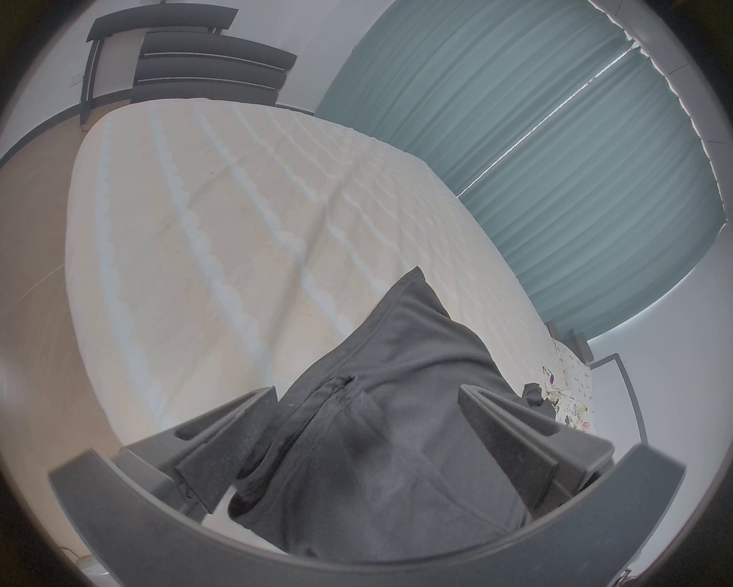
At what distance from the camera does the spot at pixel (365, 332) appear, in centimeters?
Around 18.4 cm.
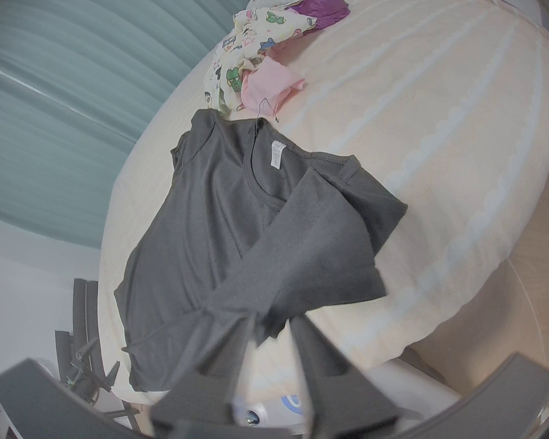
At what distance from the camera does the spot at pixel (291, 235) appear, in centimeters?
Around 14.9 cm.
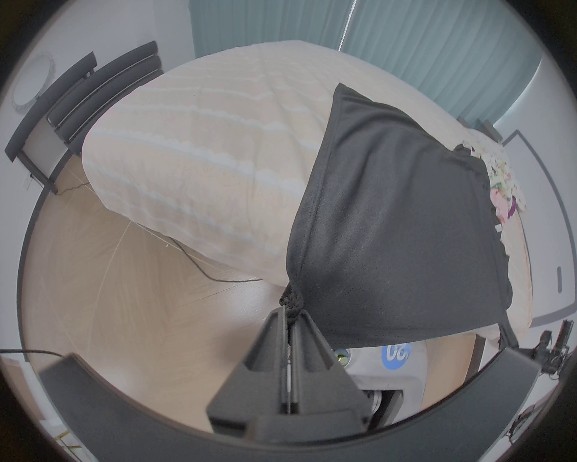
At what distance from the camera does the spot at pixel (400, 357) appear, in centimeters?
Around 24.2 cm.
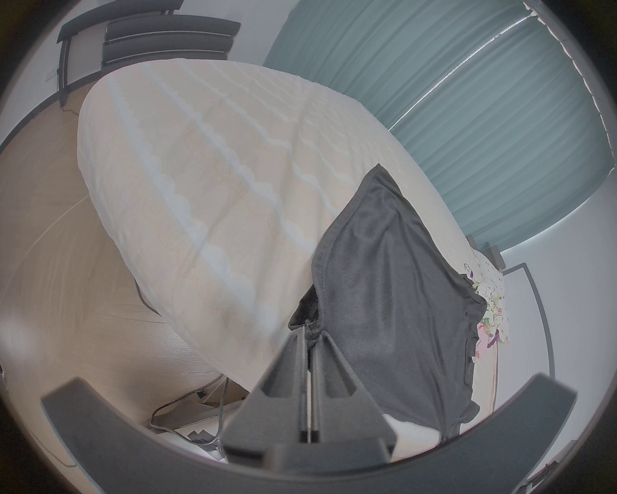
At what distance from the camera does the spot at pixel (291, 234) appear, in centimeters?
Around 16.1 cm.
